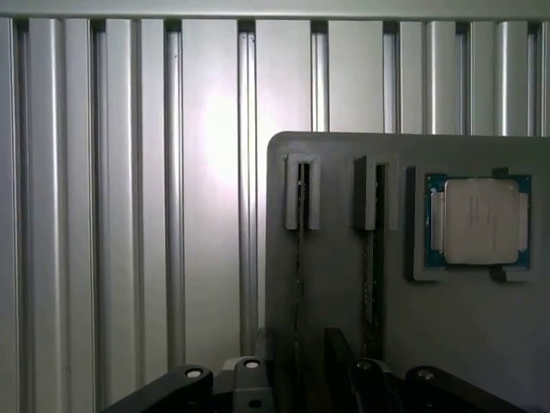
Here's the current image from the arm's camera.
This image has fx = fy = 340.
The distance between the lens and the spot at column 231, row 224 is 18.5 centimeters.
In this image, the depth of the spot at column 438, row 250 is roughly 16.6 centimeters.
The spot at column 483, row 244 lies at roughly 16.5 centimeters from the camera.
